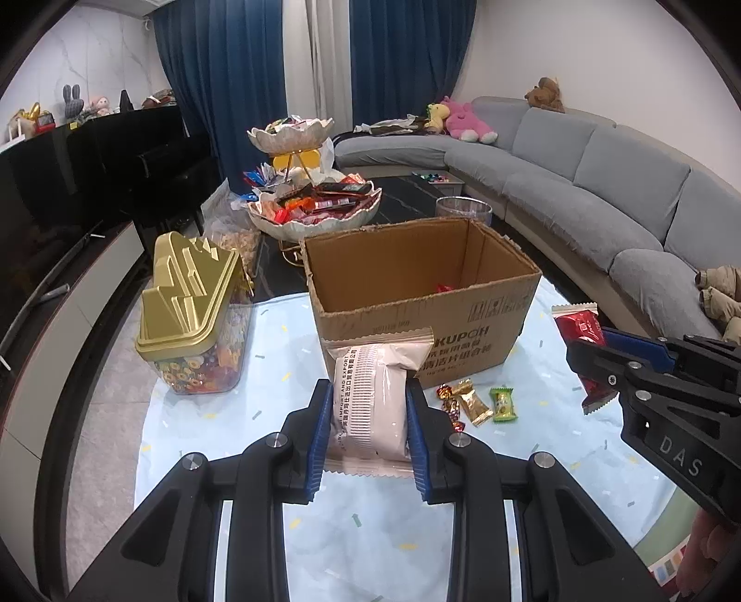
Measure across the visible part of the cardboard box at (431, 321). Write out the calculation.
Physical size ≈ 20.2 cm
Endpoints: (414, 221), (442, 382)
Apparent size = √((442 − 414)² + (382 − 221)²) = 163 px
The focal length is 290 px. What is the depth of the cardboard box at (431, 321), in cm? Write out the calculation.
Distance from the camera = focal length × physical size / apparent size = 290 × 20.2 / 163 = 35.9 cm
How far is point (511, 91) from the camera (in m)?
1.705
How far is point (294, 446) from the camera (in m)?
0.074
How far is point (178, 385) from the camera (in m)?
0.316
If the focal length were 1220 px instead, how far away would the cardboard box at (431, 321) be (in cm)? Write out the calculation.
Distance from the camera = focal length × physical size / apparent size = 1220 × 20.2 / 163 = 151.2 cm
